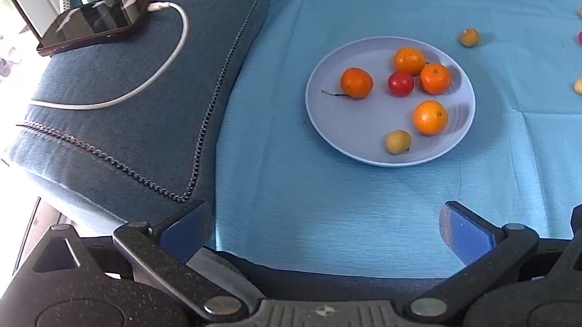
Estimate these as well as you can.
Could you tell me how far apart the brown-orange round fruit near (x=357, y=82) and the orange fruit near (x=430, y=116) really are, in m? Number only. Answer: 0.094
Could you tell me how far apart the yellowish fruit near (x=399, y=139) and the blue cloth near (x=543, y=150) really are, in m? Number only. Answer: 0.173
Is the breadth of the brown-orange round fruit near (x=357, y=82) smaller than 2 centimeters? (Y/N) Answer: N.
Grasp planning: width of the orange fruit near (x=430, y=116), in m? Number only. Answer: 0.036
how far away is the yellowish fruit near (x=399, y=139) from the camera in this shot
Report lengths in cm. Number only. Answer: 35.1
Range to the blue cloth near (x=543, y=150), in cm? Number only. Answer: 34.3
